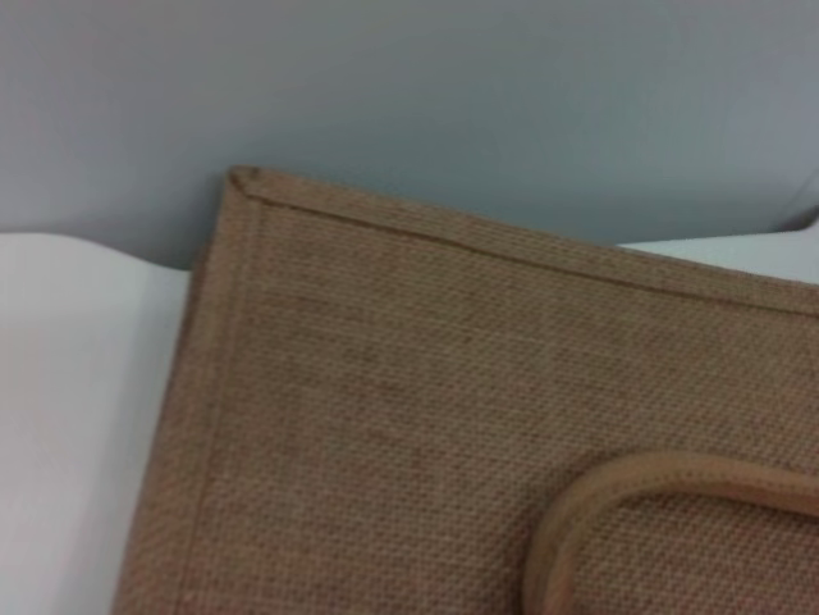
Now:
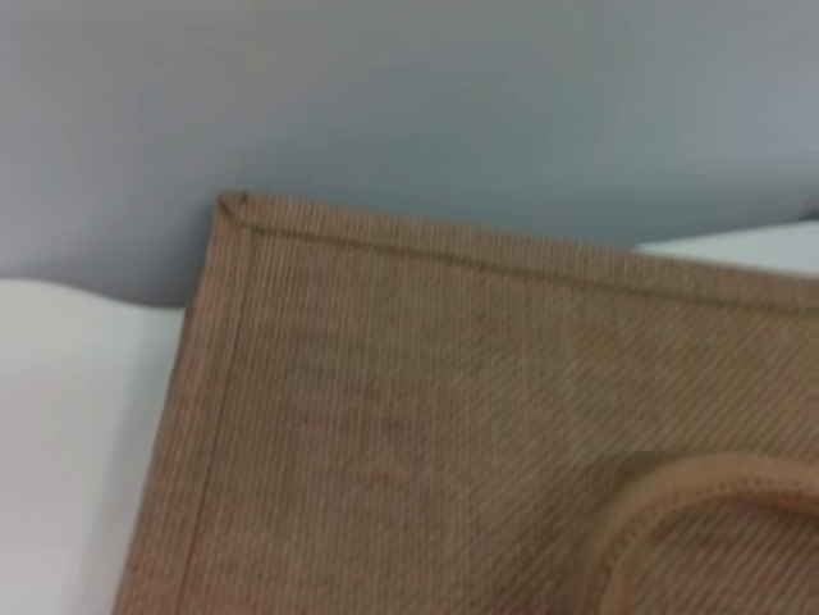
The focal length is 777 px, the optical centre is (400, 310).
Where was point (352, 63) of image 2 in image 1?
[370, 53]
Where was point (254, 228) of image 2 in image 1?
[262, 201]
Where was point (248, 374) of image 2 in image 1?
[254, 336]
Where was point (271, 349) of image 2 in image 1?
[276, 314]
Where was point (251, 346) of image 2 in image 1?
[257, 310]
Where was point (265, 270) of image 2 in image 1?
[272, 241]
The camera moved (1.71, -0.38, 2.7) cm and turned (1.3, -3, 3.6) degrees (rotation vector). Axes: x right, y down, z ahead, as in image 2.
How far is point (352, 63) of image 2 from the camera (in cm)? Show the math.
Match in image 1: (370, 53)
Lens distortion: small
Without the rotation = (370, 53) rotated by (-1.3, 3, -3.6) degrees = (395, 74)
Parallax in x = 395 - 352 = 43 px
Pixels from centre = 395 - 400 = -5 px
Depth = (focal length * move right - pixels from centre * move ahead) / parallax = (777 * 1.71 - (-5) * 2.7) / 43 = (1328.67 - (-13.5)) / 43 = 1342.17 / 43 = 31.2 cm
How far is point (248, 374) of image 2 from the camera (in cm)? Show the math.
Match in image 1: (254, 336)
Lens distortion: small
Without the rotation = (254, 336) rotated by (-1.3, 3, -3.6) degrees = (298, 361)
Parallax in x = 298 - 248 = 50 px
Pixels from centre = 298 - 400 = -102 px
Depth = (focal length * move right - pixels from centre * move ahead) / parallax = (777 * 1.71 - (-102) * 2.7) / 50 = (1328.67 - (-275.4)) / 50 = 1604.07 / 50 = 32.1 cm
